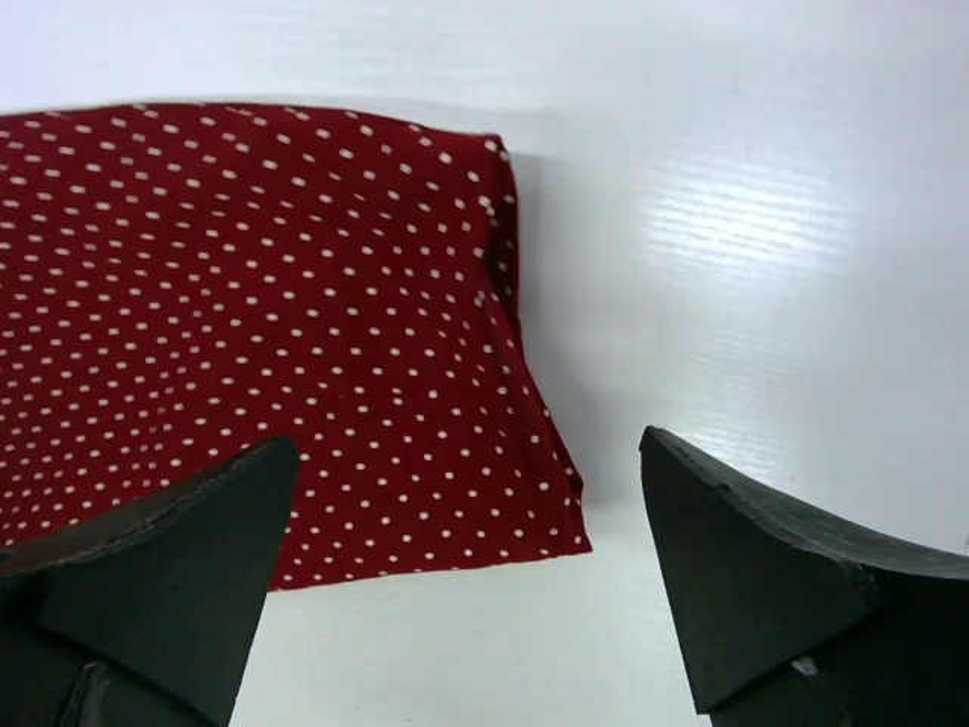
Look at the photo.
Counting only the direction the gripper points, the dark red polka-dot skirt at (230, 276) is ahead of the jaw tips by 5 inches.
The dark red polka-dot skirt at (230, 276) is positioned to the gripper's left.
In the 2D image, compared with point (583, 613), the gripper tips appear higher.
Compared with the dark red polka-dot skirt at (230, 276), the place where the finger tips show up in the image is lower.
